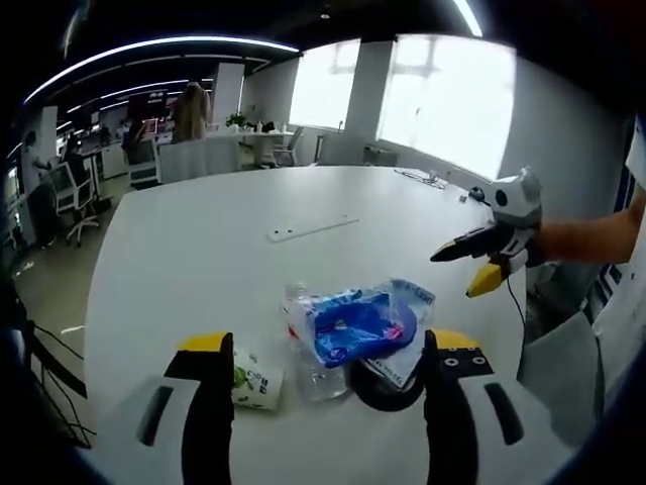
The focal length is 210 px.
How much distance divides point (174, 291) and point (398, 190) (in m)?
1.046

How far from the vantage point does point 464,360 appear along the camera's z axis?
0.068 m

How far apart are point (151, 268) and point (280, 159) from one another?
2749mm

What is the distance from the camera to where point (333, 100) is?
3.165 meters

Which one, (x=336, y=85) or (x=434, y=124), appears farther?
(x=336, y=85)

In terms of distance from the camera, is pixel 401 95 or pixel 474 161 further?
pixel 401 95

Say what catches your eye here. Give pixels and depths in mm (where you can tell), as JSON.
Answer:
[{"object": "blue tissue pack", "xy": [353, 324], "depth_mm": 234}, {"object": "white table", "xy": [202, 264], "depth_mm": 363}, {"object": "clear plastic bottle", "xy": [306, 366]}, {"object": "paper cup", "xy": [255, 380], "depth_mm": 164}, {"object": "flat clear wipes pack", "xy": [412, 302]}, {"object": "black strap ring", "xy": [378, 386]}]

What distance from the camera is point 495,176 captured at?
1.734 m

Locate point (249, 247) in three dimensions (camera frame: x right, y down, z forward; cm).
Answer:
(-17.1, 1.4, 44.0)

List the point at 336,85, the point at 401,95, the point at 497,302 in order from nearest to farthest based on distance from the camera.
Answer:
the point at 497,302 < the point at 401,95 < the point at 336,85

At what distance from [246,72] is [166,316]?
7.294 meters

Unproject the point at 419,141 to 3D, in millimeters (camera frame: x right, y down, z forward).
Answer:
(1152, -1250, 2322)

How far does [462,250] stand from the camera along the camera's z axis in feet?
0.959

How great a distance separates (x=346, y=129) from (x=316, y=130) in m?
0.750

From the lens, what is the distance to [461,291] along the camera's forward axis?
0.413m

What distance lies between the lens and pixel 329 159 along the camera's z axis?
2.299 m

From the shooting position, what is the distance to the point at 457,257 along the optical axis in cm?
30.1

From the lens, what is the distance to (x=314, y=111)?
3574 millimetres
